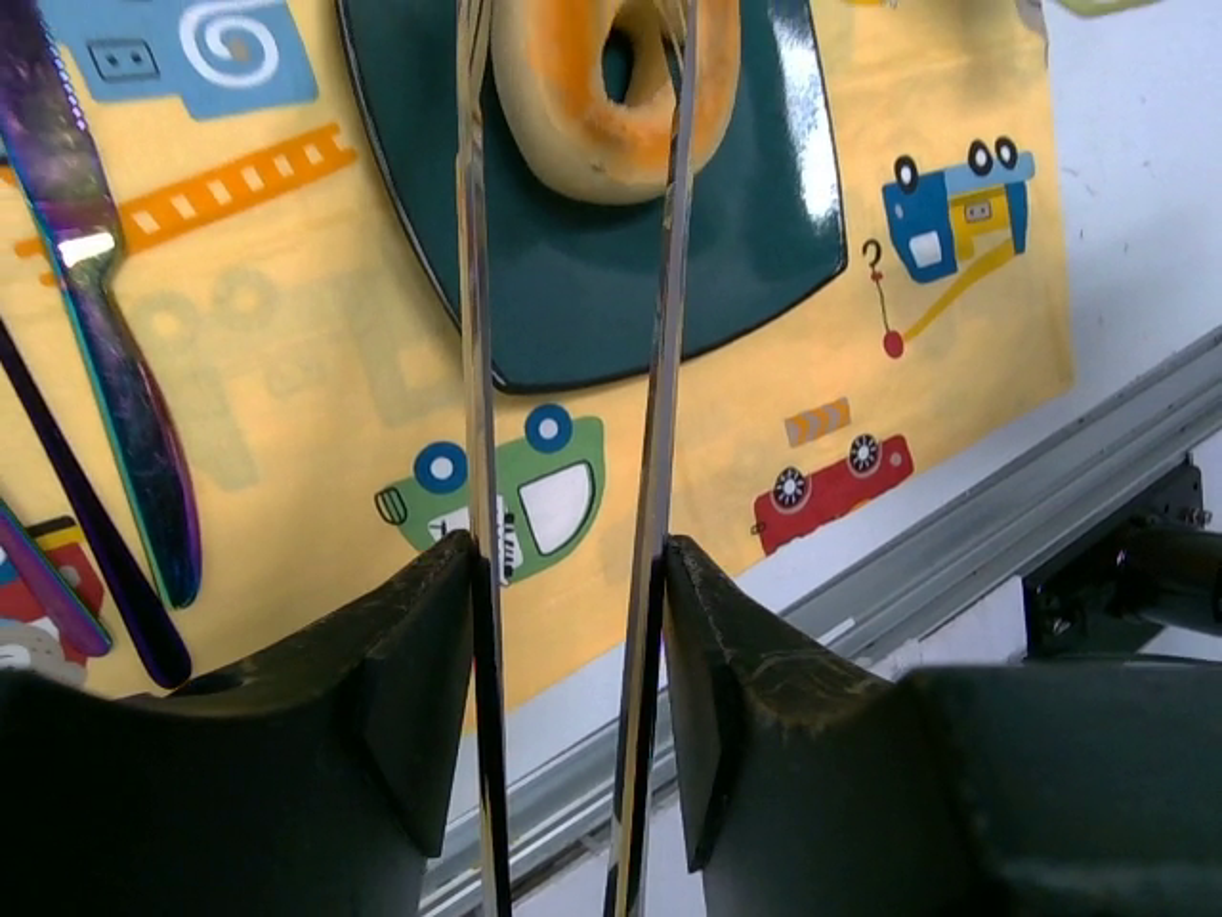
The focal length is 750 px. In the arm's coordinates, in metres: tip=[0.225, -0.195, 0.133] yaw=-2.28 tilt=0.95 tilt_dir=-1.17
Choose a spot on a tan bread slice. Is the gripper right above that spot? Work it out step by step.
Tan bread slice: at (600, 151)
Spot straight below the gripper: (396, 495)
Error right in the picture ≈ 0.049 m
Error up in the picture ≈ 0.106 m
Picture right, in the arm's axes = (cos(yaw), sin(yaw)) = (cos(-2.28), sin(-2.28)) = (-0.651, -0.759)
Picture up, in the arm's axes = (-sin(yaw), cos(yaw)) = (0.759, -0.651)
Move = error right · picture right + error up · picture up = 0.049 · (-0.651, -0.759) + 0.106 · (0.759, -0.651) = (0.049, -0.106) m
New position = tip + move = (0.225, -0.195) + (0.049, -0.106) = (0.274, -0.301) m
Distance to move = √(0.049² + (-0.106)²) = 0.117 m
Lined up (within 0.02 m)? 0.117 ≥ 0.02, so no
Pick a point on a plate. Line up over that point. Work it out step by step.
Plate: at (575, 266)
Spot straight below the gripper: (396, 495)
Error right in the picture ≈ 0.054 m
Error up in the picture ≈ 0.077 m
Picture right, in the arm's axes = (cos(yaw), sin(yaw)) = (cos(-2.28), sin(-2.28)) = (-0.651, -0.759)
Picture up, in the arm's axes = (-sin(yaw), cos(yaw)) = (0.759, -0.651)
Move = error right · picture right + error up · picture up = 0.054 · (-0.651, -0.759) + 0.077 · (0.759, -0.651) = (0.023, -0.091) m
New position = tip + move = (0.225, -0.195) + (0.023, -0.091) = (0.248, -0.286) m
Distance to move = √(0.023² + (-0.091)²) = 0.094 m
Lined up to begin with (within 0.02 m)? 0.094 ≥ 0.02, so no
